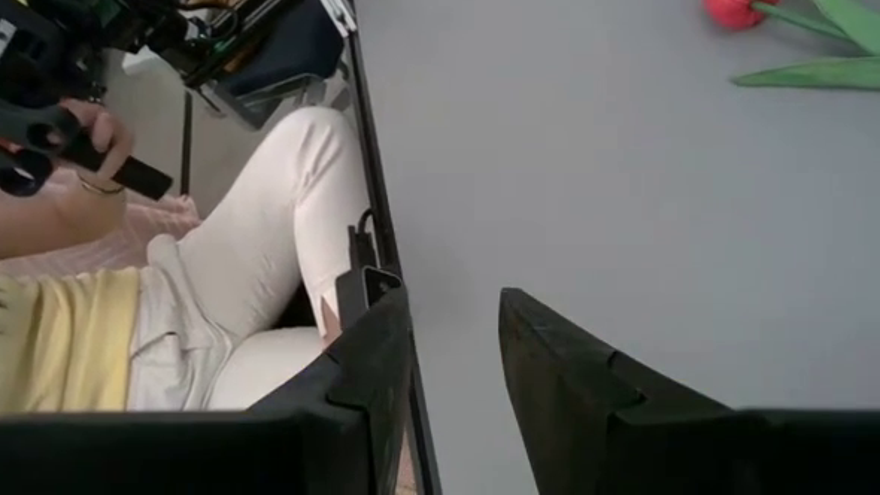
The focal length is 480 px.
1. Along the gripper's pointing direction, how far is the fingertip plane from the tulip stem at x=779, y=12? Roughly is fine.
19 centimeters.
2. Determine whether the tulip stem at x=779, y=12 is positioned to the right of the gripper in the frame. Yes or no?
yes
